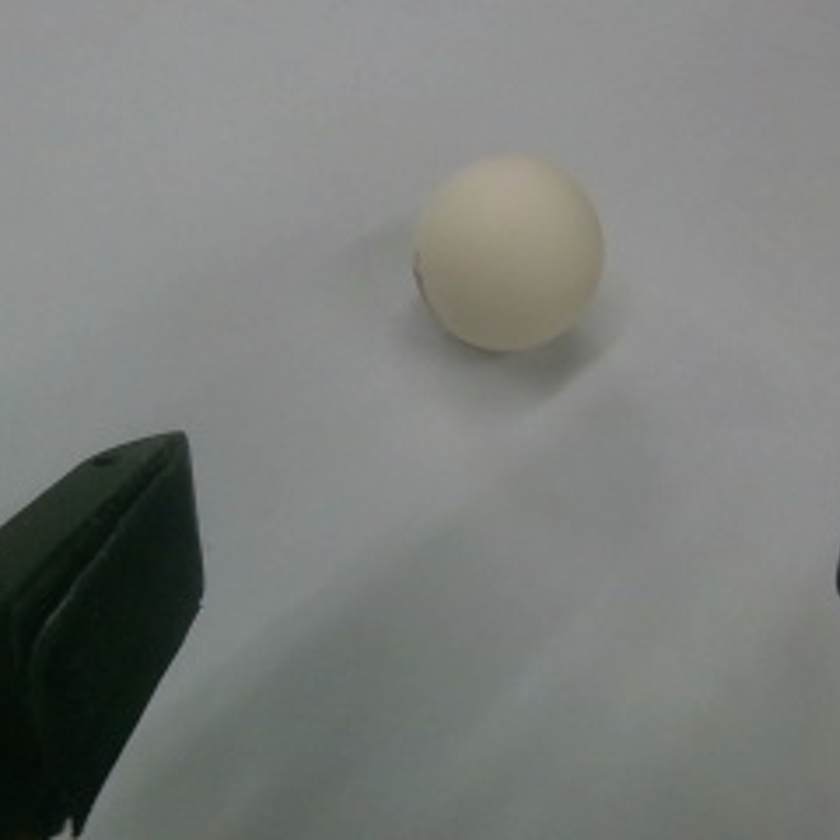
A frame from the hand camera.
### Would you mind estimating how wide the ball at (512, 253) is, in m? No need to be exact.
Probably around 0.04 metres.

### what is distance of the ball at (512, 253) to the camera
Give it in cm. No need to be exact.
The ball at (512, 253) sits about 15 centimetres away.

